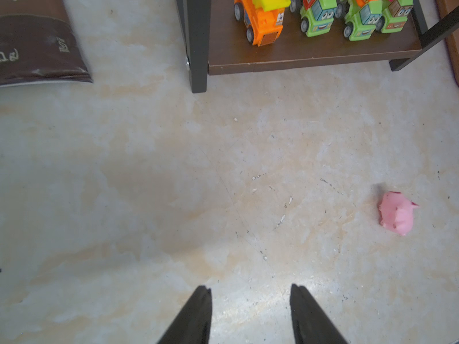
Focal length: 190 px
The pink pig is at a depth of 216 mm.
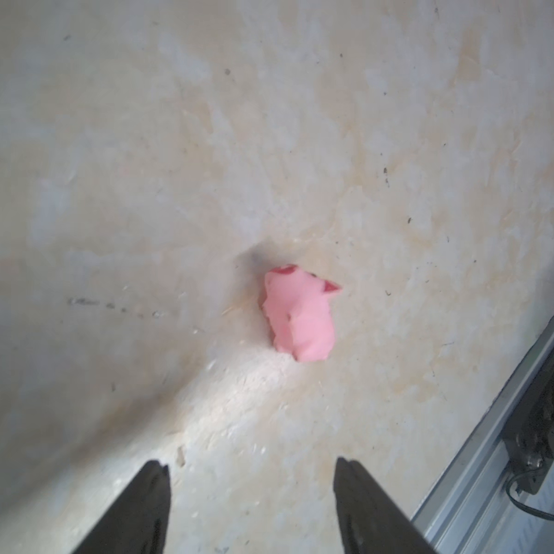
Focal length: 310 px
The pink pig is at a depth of 135 mm.
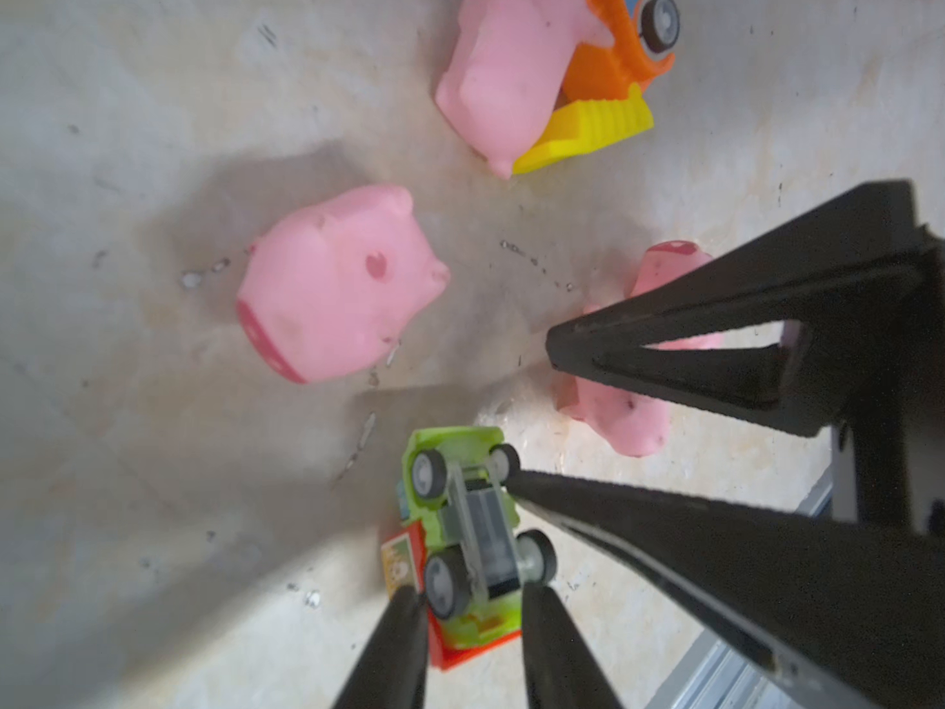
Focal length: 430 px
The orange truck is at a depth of 114 mm.
